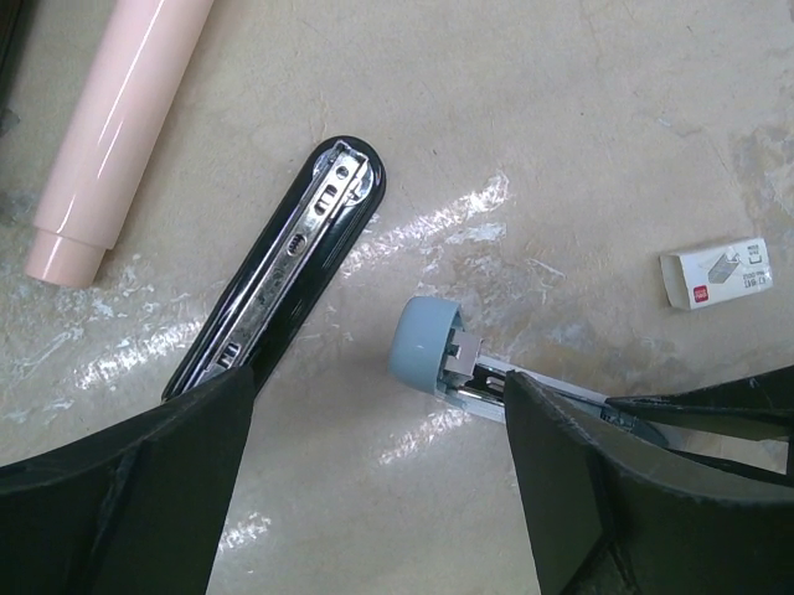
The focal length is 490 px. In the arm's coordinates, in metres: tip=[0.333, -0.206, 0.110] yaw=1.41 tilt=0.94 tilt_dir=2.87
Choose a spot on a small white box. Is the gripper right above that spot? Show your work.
Small white box: pixel (704, 278)
Spot straight below the gripper: (358, 367)
Offset right in the image: about 0.186 m
Offset up in the image: about 0.046 m
Image right, in the arm's axes = (cos(yaw), sin(yaw)) = (cos(1.41), sin(1.41)) = (0.160, 0.987)
Image up, in the arm's axes = (-sin(yaw), cos(yaw)) = (-0.987, 0.160)
Move = offset right * image right + offset up * image up = 0.186 * (0.160, 0.987) + 0.046 * (-0.987, 0.160) = (-0.016, 0.191) m
Goal = tip + move = (0.333, -0.206) + (-0.016, 0.191) = (0.317, -0.015) m
Distance to move = sqrt((-0.016)^2 + 0.191^2) = 0.192 m
Lined up (within 0.02 m)? 0.192 >= 0.02, so no
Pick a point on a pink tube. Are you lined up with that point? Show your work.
Pink tube: pixel (150, 37)
Spot straight below the gripper: (358, 367)
Offset right in the image: about -0.091 m
Offset up in the image: about 0.139 m
Image right, in the arm's axes = (cos(yaw), sin(yaw)) = (cos(1.41), sin(1.41)) = (0.160, 0.987)
Image up, in the arm's axes = (-sin(yaw), cos(yaw)) = (-0.987, 0.160)
Move = offset right * image right + offset up * image up = -0.091 * (0.160, 0.987) + 0.139 * (-0.987, 0.160) = (-0.152, -0.068) m
Goal = tip + move = (0.333, -0.206) + (-0.152, -0.068) = (0.181, -0.274) m
Distance to move = sqrt((-0.152)^2 + (-0.068)^2) = 0.167 m
Lined up (within 0.02 m)? 0.167 >= 0.02, so no
